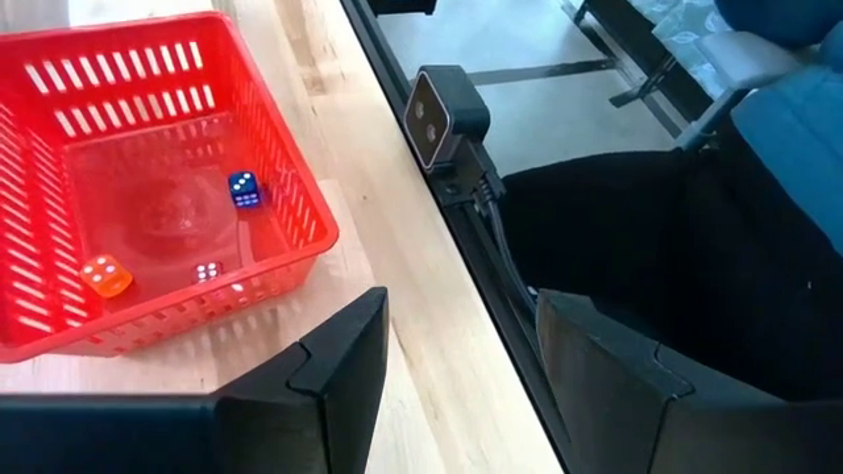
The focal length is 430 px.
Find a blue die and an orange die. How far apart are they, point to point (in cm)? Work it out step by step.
Blue die: at (243, 188), depth ≈ 22.0 cm
Orange die: at (107, 275), depth ≈ 18.6 cm
Offset across the image ≈ 6.2 cm
Depth offset = 22.0 - 18.6 = 3.4 cm
Straight-line distance = √(offset across the image² + depth offset²) = √(6.2² + 3.4²) = 7.1 cm
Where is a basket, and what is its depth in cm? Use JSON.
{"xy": [285, 157], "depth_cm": 19.1}
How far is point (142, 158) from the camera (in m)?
0.232
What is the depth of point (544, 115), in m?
1.656
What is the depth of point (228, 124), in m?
0.254
